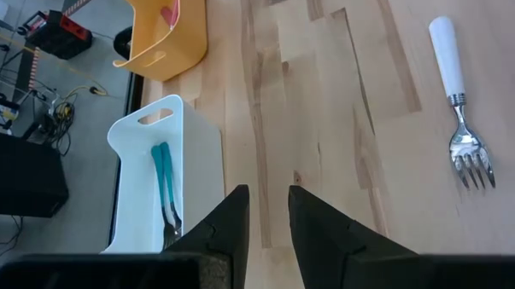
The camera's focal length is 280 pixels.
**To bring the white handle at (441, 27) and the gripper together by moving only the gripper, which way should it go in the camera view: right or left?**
right

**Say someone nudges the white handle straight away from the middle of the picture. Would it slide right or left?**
right

